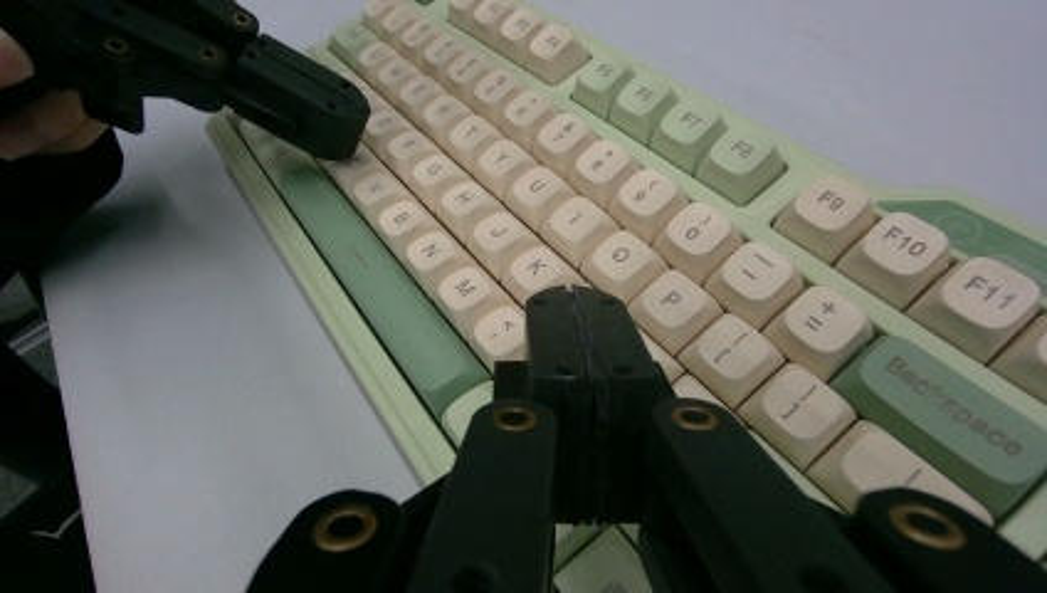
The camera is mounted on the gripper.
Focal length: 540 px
Input: In image coordinates, is the space bar located right or left of the keyboard near (830, 295)?
[A] right [B] left
Output: B
Input: Is the space bar less than 3.9 centimetres wide?
[A] Yes [B] No
Output: A
